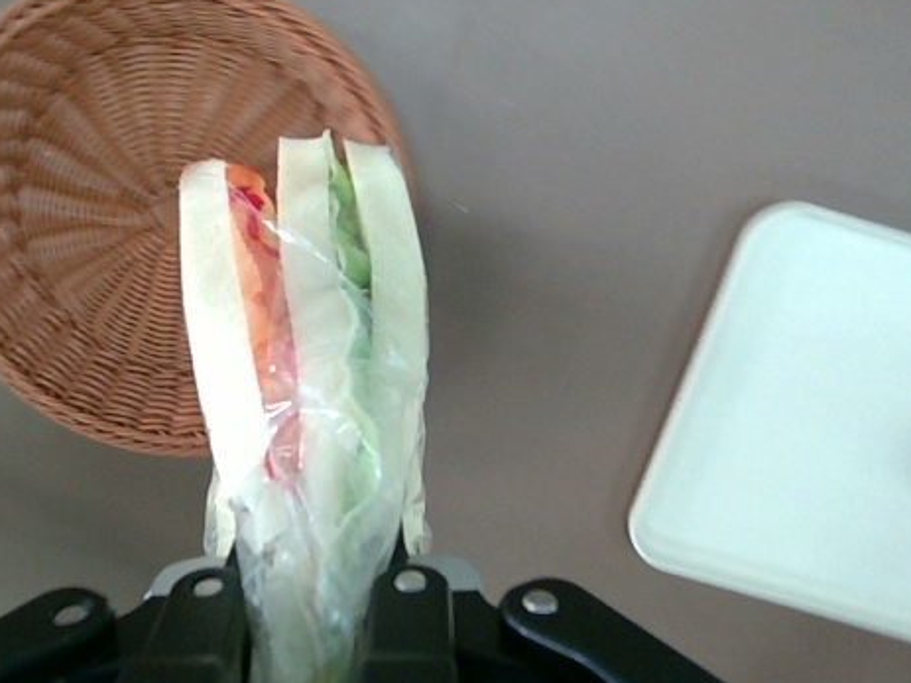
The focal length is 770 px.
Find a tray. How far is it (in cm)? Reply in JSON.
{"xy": [843, 445], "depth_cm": 51.0}
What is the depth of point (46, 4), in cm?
41.9
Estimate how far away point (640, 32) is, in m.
0.463
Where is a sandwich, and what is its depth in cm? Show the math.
Location: (305, 369)
Opposite edges: (206, 426), (423, 407)
Apparent size = √((423 - 206)² + (426 - 407)²) = 218 px
True size ≈ 4.0 cm
Distance = focal length × true size / apparent size = 770 × 4.0 / 218 = 14.1 cm
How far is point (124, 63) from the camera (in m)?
0.467
